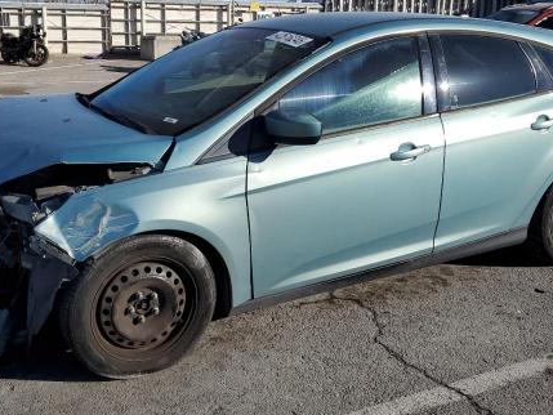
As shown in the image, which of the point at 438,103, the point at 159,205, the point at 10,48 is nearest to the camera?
the point at 159,205

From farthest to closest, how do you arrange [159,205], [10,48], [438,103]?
[10,48], [438,103], [159,205]

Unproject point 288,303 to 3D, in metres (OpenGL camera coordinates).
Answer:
(0.07, -0.57, -4.26)

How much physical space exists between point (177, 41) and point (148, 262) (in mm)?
21146

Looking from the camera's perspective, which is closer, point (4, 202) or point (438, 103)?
point (4, 202)

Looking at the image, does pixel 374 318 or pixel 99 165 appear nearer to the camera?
pixel 99 165

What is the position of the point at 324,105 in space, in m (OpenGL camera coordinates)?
(0.25, 0.53, -3.69)

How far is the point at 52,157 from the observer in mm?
3217

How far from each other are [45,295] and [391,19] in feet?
8.04

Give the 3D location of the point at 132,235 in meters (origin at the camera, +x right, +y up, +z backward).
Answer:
(-0.64, -0.12, -3.13)

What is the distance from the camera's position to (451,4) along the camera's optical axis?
26.9m

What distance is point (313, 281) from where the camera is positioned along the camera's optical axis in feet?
12.3

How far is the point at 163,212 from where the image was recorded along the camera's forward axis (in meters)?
3.17

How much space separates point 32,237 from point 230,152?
3.24 ft

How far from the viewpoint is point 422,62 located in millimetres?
4032

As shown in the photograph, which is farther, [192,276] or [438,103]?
[438,103]

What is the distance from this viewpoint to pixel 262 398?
3.24m

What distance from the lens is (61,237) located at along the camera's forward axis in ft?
9.96

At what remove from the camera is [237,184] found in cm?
337

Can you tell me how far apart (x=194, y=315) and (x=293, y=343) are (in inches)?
24.3

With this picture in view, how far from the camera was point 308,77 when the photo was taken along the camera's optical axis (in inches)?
143

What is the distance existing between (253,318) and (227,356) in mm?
460

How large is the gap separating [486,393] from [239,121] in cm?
172
